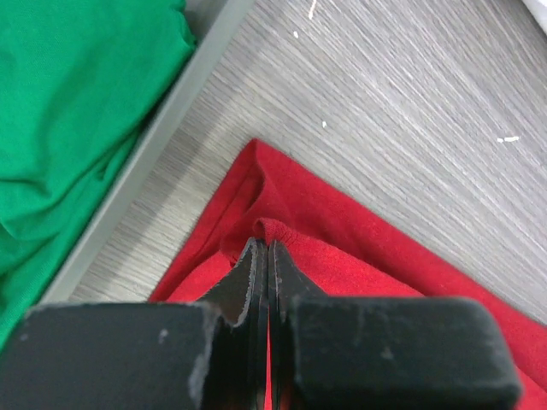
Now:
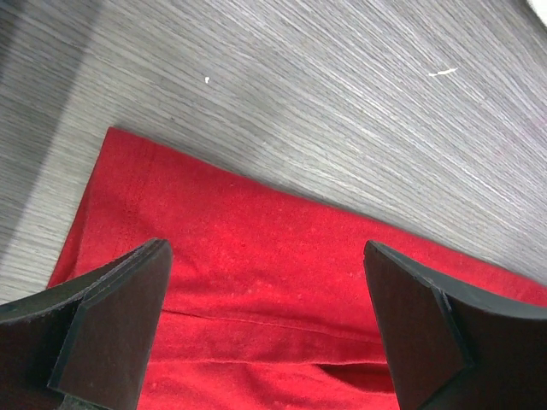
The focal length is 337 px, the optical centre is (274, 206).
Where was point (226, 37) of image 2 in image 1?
[345, 91]
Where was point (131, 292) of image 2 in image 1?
on the gripper
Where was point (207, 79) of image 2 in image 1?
[324, 123]
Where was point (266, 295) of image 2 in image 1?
hidden
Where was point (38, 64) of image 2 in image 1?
[197, 96]
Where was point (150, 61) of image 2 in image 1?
[283, 103]
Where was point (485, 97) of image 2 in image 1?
[540, 164]
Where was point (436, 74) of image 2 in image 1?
[503, 140]
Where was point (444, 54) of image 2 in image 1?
[511, 124]
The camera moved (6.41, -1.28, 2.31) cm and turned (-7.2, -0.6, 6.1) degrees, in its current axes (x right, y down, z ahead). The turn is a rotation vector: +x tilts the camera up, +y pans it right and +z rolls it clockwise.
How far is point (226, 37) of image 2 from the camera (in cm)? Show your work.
Same point in image 1: (345, 91)
Lens distortion: small
Corrected for the turn = (345, 91) rotated by (7.2, 0.6, -6.1) degrees = (337, 33)
Parallax in x = 337 - 226 = 111 px
Pixels from centre = 337 - 274 = 63 px
Depth = (focal length × move right - pixels from centre × move ahead) / parallax = (337 × 6.41 - 63 × 2.31) / 111 = (2160.17 - 145.53) / 111 = 2014.64 / 111 = 18.1 cm
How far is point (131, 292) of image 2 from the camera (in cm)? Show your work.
Same point in image 1: it moves with the camera, so can't triangulate
Depth ≈ 10.7 cm
